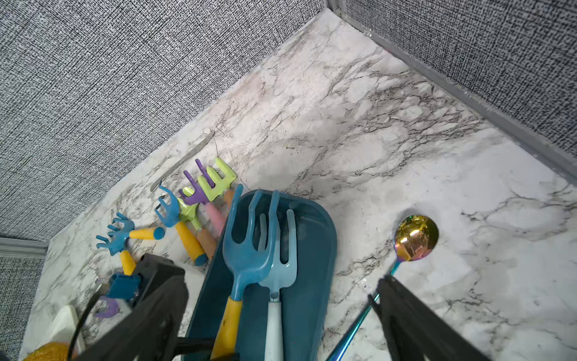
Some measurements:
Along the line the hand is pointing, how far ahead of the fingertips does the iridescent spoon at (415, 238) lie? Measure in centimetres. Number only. 11.2
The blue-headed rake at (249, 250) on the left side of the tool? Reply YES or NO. YES
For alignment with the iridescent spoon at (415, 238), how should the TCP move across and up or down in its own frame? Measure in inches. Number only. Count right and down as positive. 5.9, 2.8
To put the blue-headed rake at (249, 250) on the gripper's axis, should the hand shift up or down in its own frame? down
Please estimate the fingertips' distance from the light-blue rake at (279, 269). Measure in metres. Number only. 0.214
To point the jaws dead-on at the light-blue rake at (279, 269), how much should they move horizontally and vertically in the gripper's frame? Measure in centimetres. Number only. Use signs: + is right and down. -0.4, 15.8
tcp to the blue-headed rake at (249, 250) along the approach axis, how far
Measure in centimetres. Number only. 12.2
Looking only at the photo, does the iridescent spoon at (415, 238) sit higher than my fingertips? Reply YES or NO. YES
